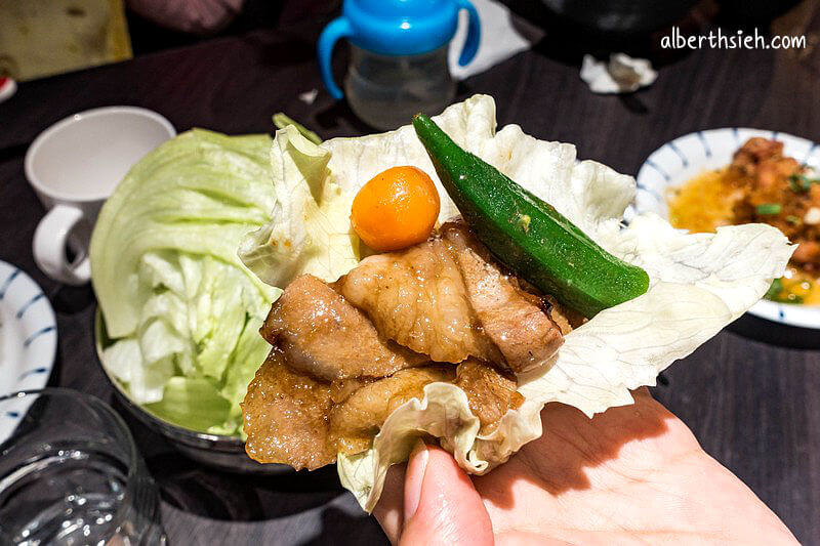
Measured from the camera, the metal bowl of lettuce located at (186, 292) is 40.1 cm away.
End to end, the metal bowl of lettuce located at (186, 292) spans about 14.5 cm.
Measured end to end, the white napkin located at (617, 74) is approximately 5.1 cm.
